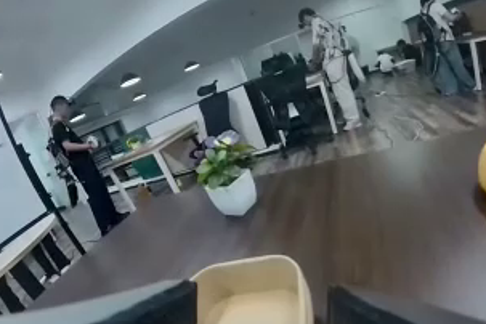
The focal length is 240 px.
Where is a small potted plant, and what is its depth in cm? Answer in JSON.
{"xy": [225, 177], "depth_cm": 40.9}
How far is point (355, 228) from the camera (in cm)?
29.8
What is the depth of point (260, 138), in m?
3.150
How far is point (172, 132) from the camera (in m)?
3.005
